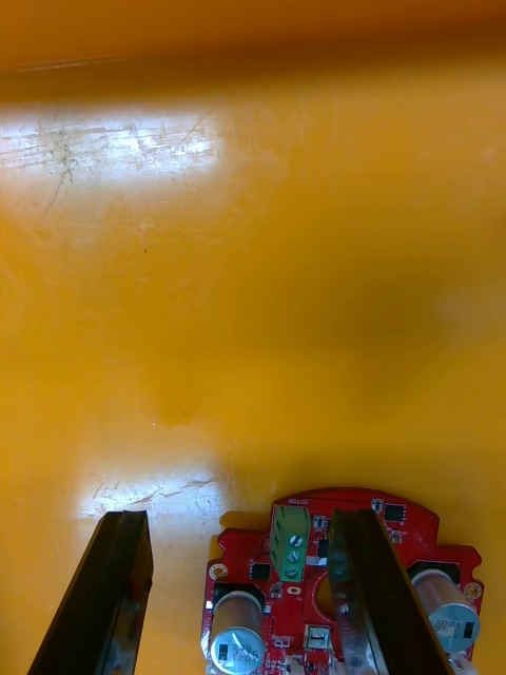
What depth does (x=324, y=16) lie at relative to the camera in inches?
3.81

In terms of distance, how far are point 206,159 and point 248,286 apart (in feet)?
0.113

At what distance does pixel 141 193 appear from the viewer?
0.355ft

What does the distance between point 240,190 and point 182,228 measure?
0.060ft

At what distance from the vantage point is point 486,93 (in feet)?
0.330

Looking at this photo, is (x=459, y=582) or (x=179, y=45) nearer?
(x=179, y=45)

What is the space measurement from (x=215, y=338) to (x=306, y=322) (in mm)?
26

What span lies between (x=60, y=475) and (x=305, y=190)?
0.376 feet

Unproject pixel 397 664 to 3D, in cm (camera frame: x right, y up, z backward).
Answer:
(2.4, -5.2, -6.3)

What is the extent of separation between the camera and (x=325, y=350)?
0.119 metres

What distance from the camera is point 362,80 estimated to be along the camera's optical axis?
3.96 inches

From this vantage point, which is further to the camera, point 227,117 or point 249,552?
point 249,552

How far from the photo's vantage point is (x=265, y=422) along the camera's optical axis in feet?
0.413

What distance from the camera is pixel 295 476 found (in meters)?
0.131

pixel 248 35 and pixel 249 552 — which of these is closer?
pixel 248 35

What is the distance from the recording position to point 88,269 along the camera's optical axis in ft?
0.373

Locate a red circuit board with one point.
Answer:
(258,553)

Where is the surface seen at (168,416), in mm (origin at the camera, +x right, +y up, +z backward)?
(-23, -27, -126)
